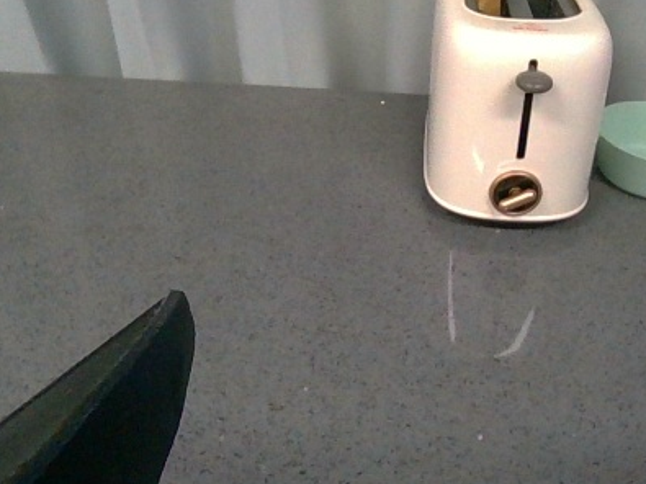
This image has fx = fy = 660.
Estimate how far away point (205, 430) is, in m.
0.361
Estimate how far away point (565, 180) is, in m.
0.498
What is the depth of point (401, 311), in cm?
44.6
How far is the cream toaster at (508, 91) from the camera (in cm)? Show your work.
Actual size ≈ 12.6 cm
Edge pixels: (430, 85), (603, 99)
Size in the image = sqrt((603 - 430)^2 + (99 - 85)^2) = 174 px
Distance from the camera = focal length * actual size / size in the image = 660 * 12.6 / 174 = 47.8 cm
